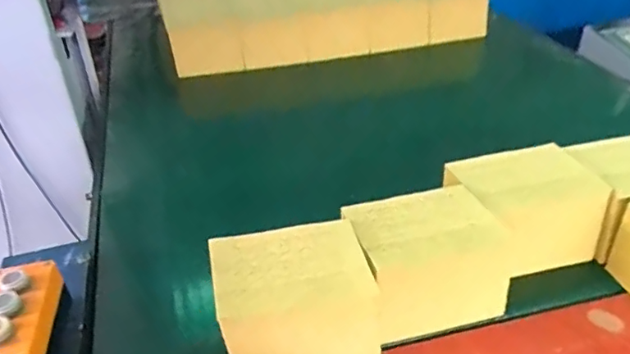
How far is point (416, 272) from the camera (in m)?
0.607
